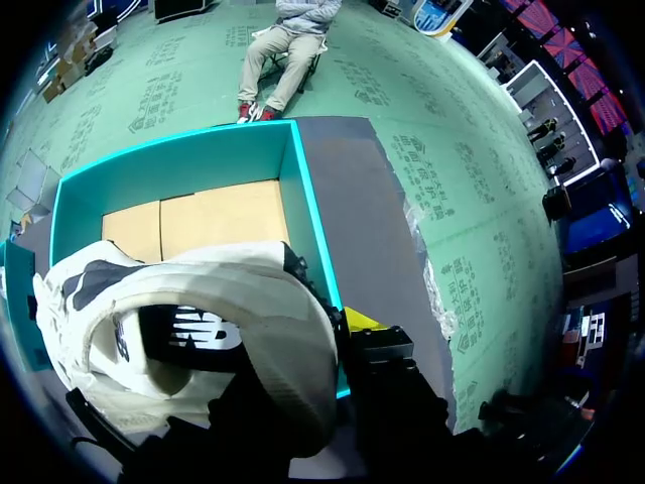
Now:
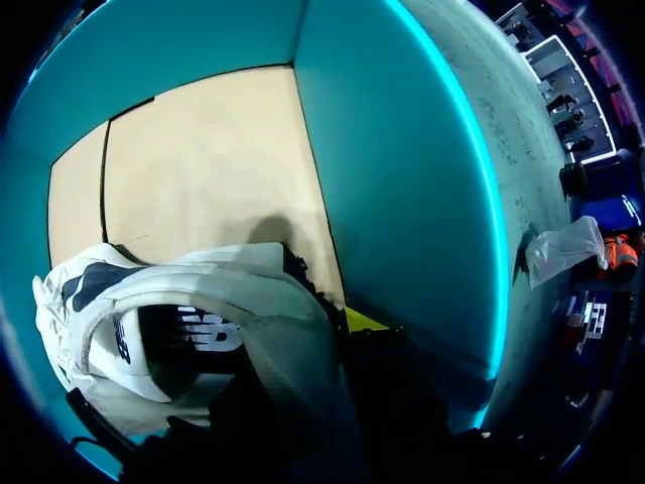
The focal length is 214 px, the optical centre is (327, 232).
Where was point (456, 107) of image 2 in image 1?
[319, 250]
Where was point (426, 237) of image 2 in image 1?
[320, 285]
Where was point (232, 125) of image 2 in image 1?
[245, 220]
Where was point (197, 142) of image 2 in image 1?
[225, 229]
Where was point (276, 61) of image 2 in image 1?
[269, 176]
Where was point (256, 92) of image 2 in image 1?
[257, 198]
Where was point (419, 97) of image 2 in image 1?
[314, 242]
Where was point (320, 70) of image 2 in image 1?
[290, 200]
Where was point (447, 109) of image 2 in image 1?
[318, 250]
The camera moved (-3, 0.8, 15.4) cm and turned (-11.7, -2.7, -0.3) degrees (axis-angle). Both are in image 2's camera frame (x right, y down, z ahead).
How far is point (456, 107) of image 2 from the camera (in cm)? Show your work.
In image 1: (319, 250)
Lens distortion: too large to triangulate
Estimated depth: about 4.0 cm
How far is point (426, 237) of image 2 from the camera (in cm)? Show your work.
In image 1: (320, 285)
Lens distortion: too large to triangulate
Estimated depth: about 6.5 cm
